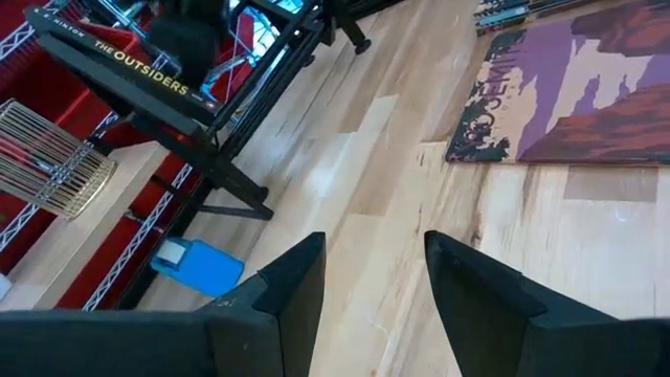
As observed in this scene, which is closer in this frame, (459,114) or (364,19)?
(459,114)

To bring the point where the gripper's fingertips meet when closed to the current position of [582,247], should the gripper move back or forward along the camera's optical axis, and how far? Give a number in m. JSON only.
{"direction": "forward", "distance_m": 0.085}

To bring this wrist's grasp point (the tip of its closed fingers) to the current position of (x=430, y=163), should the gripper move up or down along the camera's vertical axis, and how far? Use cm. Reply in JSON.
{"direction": "up", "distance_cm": 4.4}

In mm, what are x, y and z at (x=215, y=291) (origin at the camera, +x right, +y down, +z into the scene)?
(-130, 105, 356)

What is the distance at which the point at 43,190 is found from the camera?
1.149 feet

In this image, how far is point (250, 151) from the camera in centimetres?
55.1

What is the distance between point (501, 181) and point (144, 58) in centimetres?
36.7

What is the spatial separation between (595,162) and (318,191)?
24.8 cm

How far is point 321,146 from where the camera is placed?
430 mm

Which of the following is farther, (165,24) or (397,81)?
(397,81)

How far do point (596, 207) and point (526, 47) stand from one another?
181mm

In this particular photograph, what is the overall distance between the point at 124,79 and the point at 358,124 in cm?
25.3

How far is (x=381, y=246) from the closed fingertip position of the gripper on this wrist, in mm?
177

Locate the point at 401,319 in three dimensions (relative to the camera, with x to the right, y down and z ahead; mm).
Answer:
(44, 89, 236)

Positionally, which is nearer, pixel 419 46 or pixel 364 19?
pixel 419 46

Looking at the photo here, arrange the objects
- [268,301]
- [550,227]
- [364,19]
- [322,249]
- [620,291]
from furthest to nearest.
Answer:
1. [364,19]
2. [550,227]
3. [620,291]
4. [322,249]
5. [268,301]

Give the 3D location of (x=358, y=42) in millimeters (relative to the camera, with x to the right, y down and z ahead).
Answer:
(32, -236, 534)

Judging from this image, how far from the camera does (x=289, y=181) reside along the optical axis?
1.405ft

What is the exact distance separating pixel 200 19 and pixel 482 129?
11.41 inches

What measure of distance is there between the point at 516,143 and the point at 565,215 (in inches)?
2.80

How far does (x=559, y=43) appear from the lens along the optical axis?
292 millimetres

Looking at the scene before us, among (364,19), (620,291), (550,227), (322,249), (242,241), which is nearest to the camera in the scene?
(322,249)

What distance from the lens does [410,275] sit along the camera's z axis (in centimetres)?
25.1

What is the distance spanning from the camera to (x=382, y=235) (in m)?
0.29

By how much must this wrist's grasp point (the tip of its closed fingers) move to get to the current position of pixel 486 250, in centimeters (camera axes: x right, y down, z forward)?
(9.0, 2.1, 11.8)

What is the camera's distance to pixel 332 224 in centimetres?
33.3

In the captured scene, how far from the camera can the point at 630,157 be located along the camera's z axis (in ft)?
0.67
